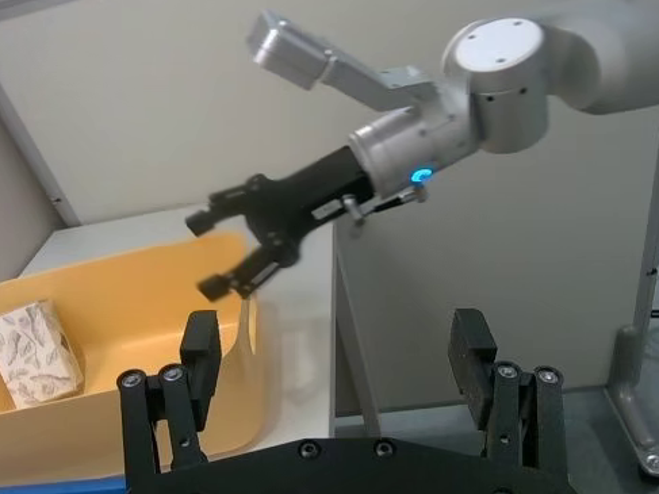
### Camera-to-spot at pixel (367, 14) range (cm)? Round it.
72 cm

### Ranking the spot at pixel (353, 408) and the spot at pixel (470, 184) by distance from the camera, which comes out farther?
the spot at pixel (353, 408)

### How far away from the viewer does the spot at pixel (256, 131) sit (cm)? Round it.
82 cm

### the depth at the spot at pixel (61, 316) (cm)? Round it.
54 cm

